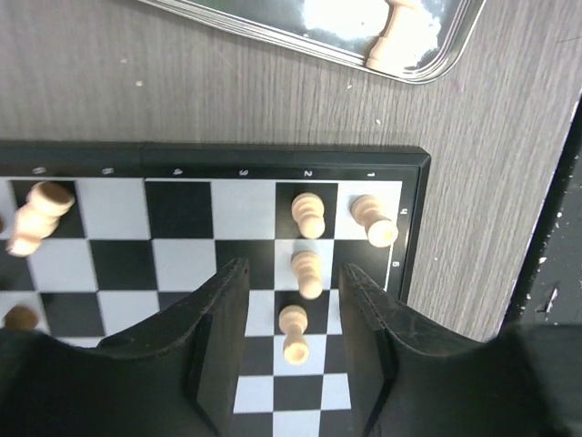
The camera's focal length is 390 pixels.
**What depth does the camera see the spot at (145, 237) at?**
Somewhere near 8.0 in.

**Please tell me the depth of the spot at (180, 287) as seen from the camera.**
About 8.5 in.

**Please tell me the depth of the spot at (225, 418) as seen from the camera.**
Somewhere near 4.2 in.

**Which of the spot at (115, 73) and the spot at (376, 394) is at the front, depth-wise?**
I'd say the spot at (376, 394).

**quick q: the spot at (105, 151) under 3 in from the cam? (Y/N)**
N.

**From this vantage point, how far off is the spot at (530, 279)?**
It's 9.9 in away.

